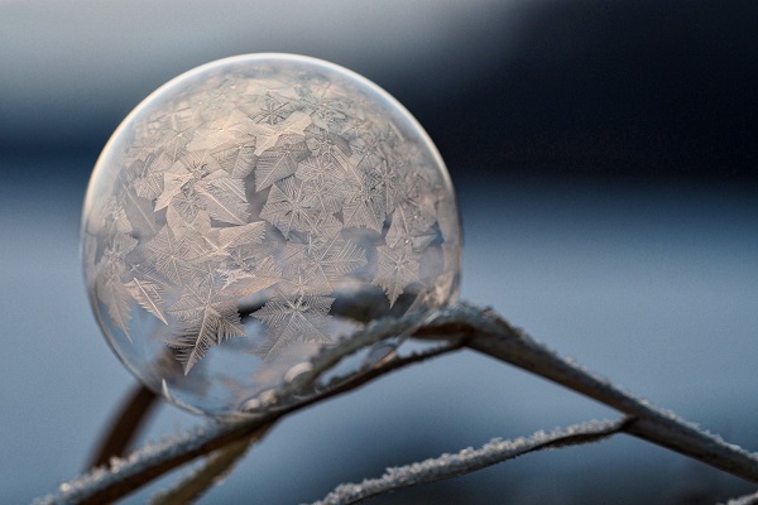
Question: the depth at the translucent sphere (inches)?
Answer: 5 inches, roughly.

Question: i need the depth for point (435, 330)
Answer in inches.
Answer: The camera is 5 inches from point (435, 330).

Question: What's the depth to point (140, 308) (inches)?
Answer: Point (140, 308) sits about 5 inches away.

Question: What's the distance to point (288, 345) from the camera position (inches)?
Answer: It's about 5 inches away.

Question: Tell me the distance between the camera and point (91, 253). Answer in inches.
Answer: The depth is 5 inches.

